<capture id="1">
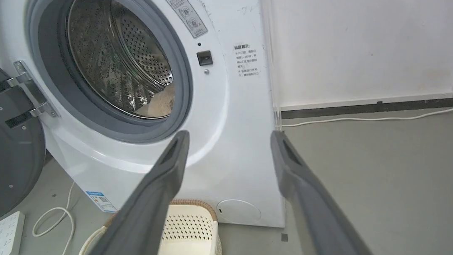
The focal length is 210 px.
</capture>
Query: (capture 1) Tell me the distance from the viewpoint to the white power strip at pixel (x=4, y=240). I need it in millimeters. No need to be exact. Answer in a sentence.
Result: The distance from the camera to the white power strip at pixel (x=4, y=240) is 676 mm.
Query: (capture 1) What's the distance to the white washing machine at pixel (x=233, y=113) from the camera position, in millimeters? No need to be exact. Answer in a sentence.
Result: Looking through the camera, the white washing machine at pixel (x=233, y=113) is about 351 mm away.
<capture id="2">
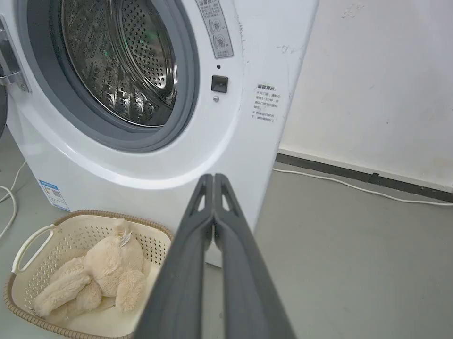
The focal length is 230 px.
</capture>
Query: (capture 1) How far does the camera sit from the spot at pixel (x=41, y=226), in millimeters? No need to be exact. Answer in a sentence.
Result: The camera is separated from the spot at pixel (x=41, y=226) by 747 mm.
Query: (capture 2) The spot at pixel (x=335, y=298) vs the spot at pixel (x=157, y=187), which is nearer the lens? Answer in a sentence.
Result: Checking the spot at pixel (x=335, y=298) against the spot at pixel (x=157, y=187), the one with less depth is the spot at pixel (x=157, y=187).
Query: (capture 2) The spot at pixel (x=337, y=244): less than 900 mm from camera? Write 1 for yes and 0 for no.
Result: 1
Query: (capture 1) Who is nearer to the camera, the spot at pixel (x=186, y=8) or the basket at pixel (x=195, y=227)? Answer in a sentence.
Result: Of the spot at pixel (x=186, y=8) and the basket at pixel (x=195, y=227), the one in front from the camera's view is the spot at pixel (x=186, y=8).
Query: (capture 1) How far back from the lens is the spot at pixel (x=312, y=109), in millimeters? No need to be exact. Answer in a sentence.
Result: Relative to the camera, the spot at pixel (x=312, y=109) sits at a depth of 893 mm.
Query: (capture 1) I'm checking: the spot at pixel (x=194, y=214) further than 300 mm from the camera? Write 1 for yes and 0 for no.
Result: 1
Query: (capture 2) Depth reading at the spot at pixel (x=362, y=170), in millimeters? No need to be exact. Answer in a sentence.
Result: The photo places the spot at pixel (x=362, y=170) at a depth of 891 mm.
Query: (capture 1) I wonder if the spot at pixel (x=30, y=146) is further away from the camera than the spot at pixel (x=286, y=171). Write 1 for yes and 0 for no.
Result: 1
